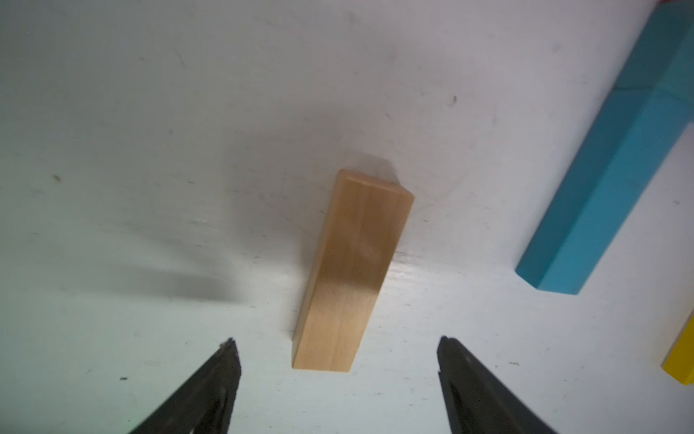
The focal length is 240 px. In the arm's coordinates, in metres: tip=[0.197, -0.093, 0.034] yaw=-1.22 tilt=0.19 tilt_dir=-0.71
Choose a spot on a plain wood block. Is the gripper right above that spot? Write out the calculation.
Plain wood block: pixel (353, 270)
Going straight down, the gripper lands at: (338, 318)
Error right in the image: about 0.007 m
Error up in the image: about 0.024 m
Image right, in the arm's axes = (cos(yaw), sin(yaw)) = (cos(-1.22), sin(-1.22)) = (0.344, -0.939)
Image up, in the arm's axes = (-sin(yaw), cos(yaw)) = (0.939, 0.344)
Move = error right * image right + error up * image up = 0.007 * (0.344, -0.939) + 0.024 * (0.939, 0.344) = (0.025, 0.002) m
Goal = tip + move = (0.197, -0.093) + (0.025, 0.002) = (0.222, -0.091) m
Length of the move = sqrt(0.025^2 + 0.002^2) = 0.025 m
Lined up (within 0.02 m)? 0.025 >= 0.02, so no
